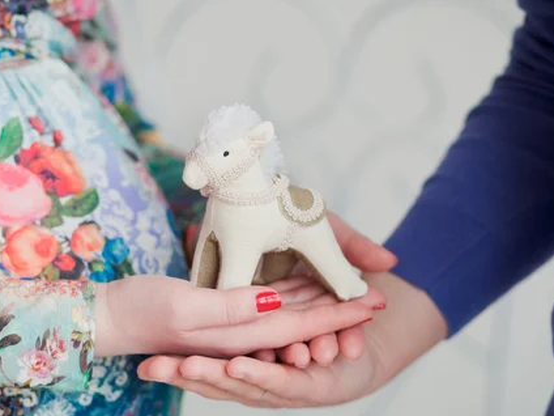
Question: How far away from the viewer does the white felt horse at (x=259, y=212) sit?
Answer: The camera is 69.4 cm from the white felt horse at (x=259, y=212).

